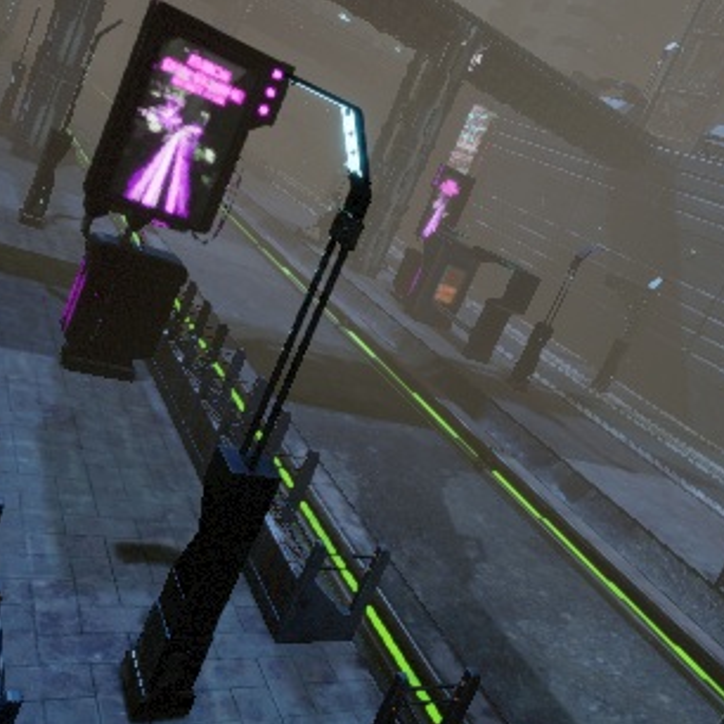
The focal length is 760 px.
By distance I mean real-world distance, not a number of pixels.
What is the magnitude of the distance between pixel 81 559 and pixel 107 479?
74.2 inches

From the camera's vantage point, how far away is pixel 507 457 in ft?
64.3

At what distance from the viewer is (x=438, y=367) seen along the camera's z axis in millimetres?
25658

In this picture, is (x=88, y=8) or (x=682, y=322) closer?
(x=88, y=8)

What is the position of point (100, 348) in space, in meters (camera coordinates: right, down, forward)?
(-4.23, -0.26, 13.64)

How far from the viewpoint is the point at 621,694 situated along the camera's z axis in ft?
40.9

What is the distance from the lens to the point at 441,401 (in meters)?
22.2

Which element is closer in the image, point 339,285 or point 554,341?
point 339,285

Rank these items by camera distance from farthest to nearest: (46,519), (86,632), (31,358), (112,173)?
(31,358) → (112,173) → (46,519) → (86,632)

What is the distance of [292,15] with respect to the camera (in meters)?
61.9

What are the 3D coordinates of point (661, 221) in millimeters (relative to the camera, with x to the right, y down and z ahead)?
(15523, -7336, 36852)

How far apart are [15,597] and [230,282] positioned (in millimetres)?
21003

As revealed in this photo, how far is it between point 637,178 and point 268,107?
31.2 m

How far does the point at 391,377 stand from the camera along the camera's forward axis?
24.5 m

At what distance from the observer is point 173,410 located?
13.4 m

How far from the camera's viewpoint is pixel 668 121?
52.7 meters

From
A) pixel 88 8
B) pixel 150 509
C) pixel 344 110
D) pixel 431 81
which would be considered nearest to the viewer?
pixel 344 110

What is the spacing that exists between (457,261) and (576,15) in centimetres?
5128

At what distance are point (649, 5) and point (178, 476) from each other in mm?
74355

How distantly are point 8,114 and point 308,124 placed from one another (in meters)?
44.3

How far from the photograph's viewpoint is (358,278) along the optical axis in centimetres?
3403

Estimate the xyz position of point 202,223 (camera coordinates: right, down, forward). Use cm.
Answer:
(-261, -240, 1354)

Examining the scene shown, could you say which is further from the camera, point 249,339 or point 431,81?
point 431,81
